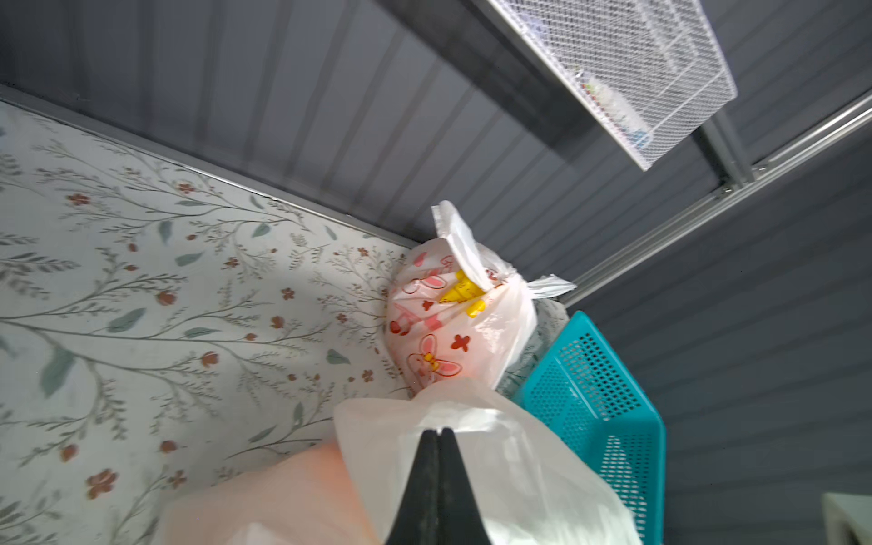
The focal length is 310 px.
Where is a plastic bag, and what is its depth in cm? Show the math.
Pixel: (461, 314)
Endpoints: (411, 386), (497, 256)
Size in pixels = √((497 − 411)² + (386 − 256)²) = 156 px
Real size ≈ 20.2 cm
Distance from the camera = focal length × real size / size in pixels = 310 × 20.2 / 156 = 40.1 cm
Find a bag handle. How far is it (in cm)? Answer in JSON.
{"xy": [452, 230], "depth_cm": 28.9}
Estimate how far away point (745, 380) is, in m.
0.565
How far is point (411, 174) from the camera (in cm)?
51.1
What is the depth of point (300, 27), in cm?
34.3
